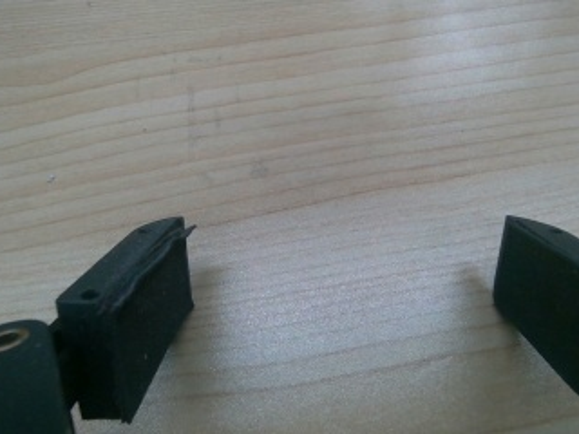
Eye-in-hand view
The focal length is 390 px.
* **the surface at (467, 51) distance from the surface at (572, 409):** 121 mm
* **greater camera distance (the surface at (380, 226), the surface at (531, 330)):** the surface at (380, 226)
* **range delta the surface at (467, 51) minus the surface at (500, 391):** 51 mm
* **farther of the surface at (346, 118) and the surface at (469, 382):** the surface at (346, 118)
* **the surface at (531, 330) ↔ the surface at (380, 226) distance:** 47 mm
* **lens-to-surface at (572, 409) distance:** 91 mm
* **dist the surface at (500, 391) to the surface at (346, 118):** 91 mm
